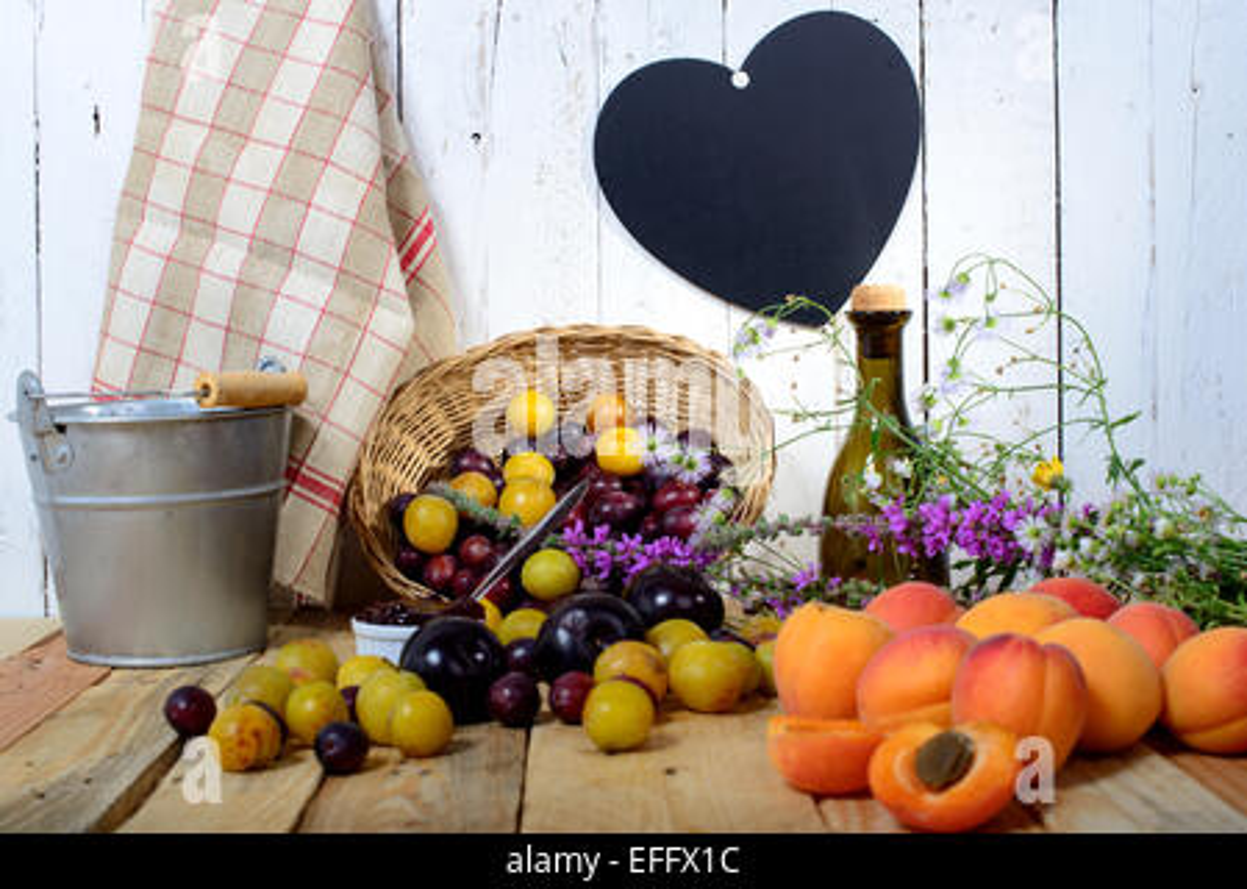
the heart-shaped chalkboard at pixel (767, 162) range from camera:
47 in
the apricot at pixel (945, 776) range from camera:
28 in
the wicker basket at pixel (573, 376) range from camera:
44 in
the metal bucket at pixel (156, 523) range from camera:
38 in
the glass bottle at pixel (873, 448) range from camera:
40 in
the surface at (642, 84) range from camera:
46 in
